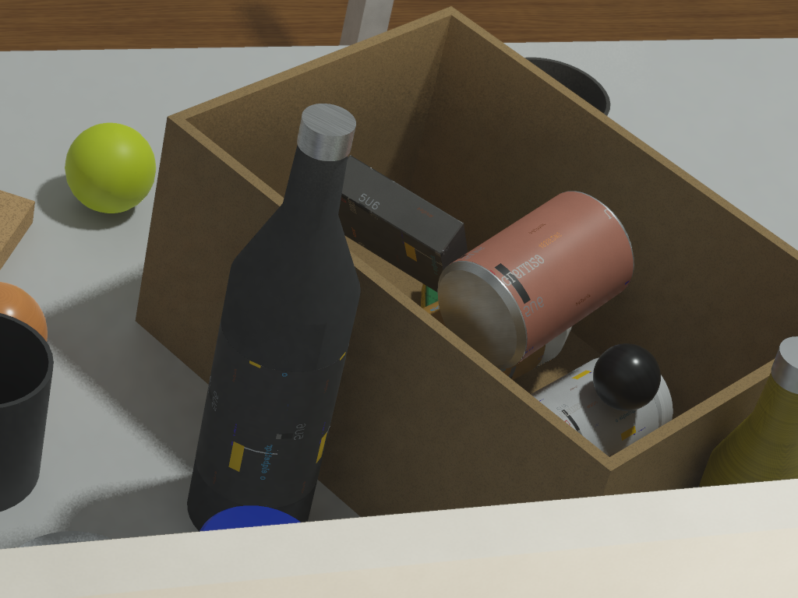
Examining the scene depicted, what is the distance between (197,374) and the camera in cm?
157.8

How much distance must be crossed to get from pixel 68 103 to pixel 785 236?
1.809 ft

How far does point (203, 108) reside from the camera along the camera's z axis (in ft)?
4.97

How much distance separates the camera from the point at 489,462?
139.7 centimetres

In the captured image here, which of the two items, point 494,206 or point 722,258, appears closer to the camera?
point 722,258

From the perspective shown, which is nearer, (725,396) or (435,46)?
(725,396)

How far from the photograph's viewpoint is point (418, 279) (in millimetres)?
1568

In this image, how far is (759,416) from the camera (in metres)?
1.36

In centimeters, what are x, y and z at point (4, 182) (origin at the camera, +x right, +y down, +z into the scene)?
(-27.9, -8.2, 169.6)

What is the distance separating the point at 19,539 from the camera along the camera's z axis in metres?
1.44

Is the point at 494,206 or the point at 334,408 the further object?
the point at 494,206

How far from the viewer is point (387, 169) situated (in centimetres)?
171.4

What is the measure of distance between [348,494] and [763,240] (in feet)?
1.01

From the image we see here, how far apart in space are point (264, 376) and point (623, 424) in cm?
27.3

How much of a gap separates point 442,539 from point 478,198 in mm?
1022

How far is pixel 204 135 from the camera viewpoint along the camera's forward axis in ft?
4.90

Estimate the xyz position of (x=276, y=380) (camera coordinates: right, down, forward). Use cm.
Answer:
(-7.0, 4.7, 137.2)
